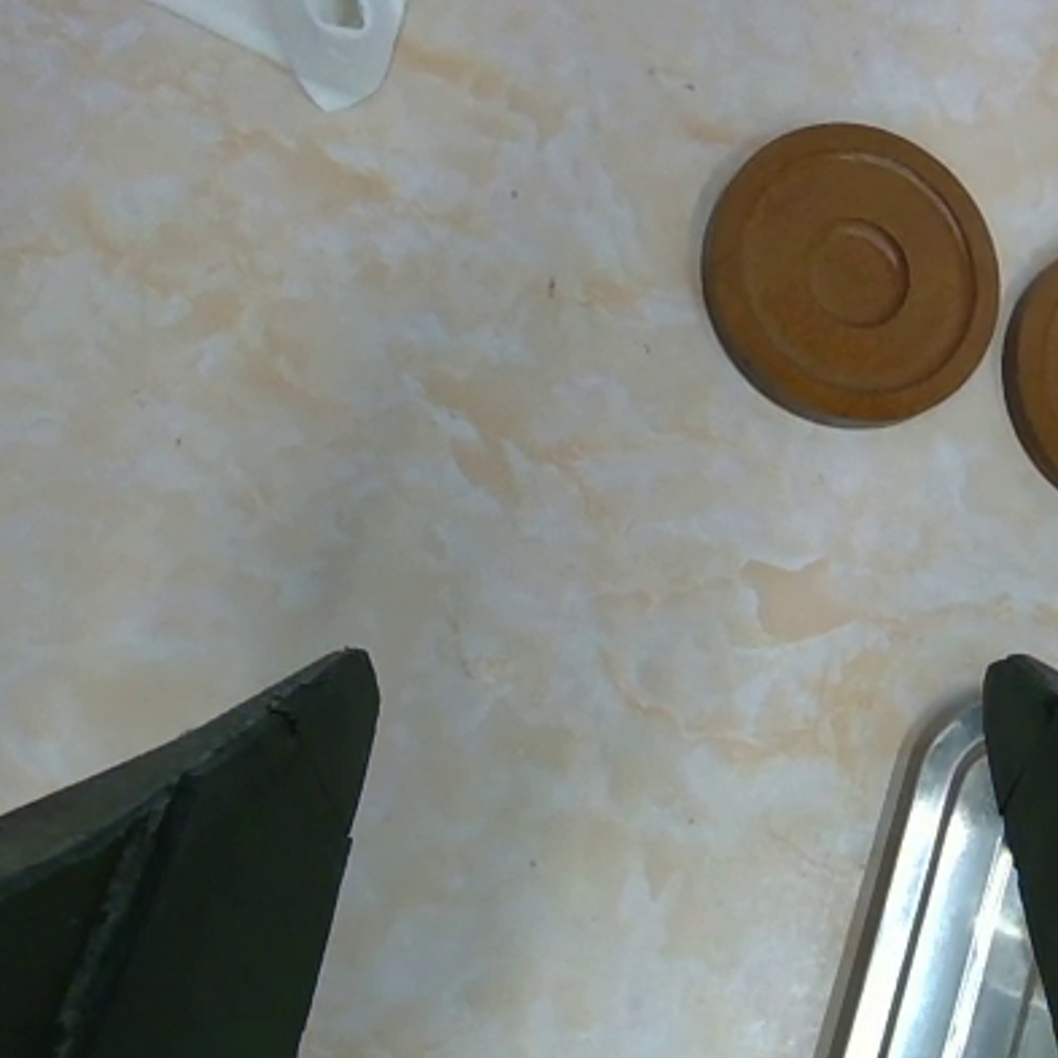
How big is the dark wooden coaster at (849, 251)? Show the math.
True size: about 10.9 cm
Opposite edges: (850, 125), (850, 424)
Size in pixels = 424 - 125 = 299 px
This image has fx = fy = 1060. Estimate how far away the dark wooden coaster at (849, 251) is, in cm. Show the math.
Distance = focal length * true size / size in pixels = 1060 * 10.9 / 299 = 38.6 cm
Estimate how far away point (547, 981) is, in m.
0.333
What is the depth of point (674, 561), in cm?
35.6
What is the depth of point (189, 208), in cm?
33.3
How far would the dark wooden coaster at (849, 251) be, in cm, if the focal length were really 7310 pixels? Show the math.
Distance = focal length * true size / size in pixels = 7310 * 10.9 / 299 = 266.5 cm
